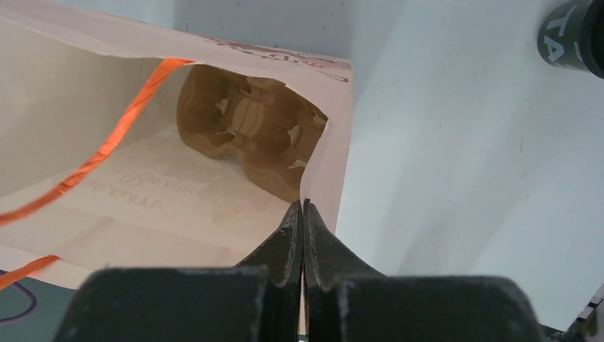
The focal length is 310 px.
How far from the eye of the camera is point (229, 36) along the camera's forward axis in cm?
35.8

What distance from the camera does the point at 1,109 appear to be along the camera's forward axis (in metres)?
0.193

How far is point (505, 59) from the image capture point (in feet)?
1.131

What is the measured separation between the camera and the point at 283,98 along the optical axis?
0.287 meters

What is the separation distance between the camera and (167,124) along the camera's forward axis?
1.105 feet

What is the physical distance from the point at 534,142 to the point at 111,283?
17.97 inches

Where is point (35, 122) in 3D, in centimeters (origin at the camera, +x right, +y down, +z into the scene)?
(-18.1, -3.3, 21.2)

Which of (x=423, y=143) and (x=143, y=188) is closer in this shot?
(x=143, y=188)

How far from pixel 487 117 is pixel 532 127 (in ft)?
0.184

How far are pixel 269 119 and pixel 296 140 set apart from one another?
0.117 feet

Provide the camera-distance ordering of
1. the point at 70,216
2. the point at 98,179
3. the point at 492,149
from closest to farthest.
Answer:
the point at 70,216 < the point at 98,179 < the point at 492,149

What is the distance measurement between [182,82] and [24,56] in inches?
6.14

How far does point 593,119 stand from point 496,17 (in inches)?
6.71

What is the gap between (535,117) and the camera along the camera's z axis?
362 millimetres

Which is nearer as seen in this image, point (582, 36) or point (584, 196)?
point (582, 36)

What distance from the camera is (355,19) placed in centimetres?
34.3

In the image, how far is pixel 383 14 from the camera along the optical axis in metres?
0.339

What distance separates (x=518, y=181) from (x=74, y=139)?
18.61 inches

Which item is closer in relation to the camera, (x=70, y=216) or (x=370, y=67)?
(x=70, y=216)

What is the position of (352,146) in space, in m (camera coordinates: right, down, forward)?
(0.063, -0.031, 0.389)

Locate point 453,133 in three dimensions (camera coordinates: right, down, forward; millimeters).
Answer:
(183, -45, 375)

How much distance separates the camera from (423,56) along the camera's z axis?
35.0cm

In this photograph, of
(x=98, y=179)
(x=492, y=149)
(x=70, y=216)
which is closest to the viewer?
(x=70, y=216)
